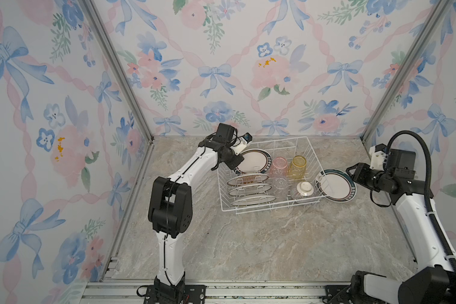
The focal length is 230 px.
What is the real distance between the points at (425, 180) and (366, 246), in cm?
45.6
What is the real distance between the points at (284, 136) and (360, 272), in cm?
76.5
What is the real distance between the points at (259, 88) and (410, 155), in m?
0.664
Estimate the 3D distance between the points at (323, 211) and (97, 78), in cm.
105.1
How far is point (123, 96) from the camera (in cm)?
101.7
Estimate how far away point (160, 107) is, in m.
1.119
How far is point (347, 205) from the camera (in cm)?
97.3
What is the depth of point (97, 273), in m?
0.835
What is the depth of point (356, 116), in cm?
116.2
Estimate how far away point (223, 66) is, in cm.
96.1
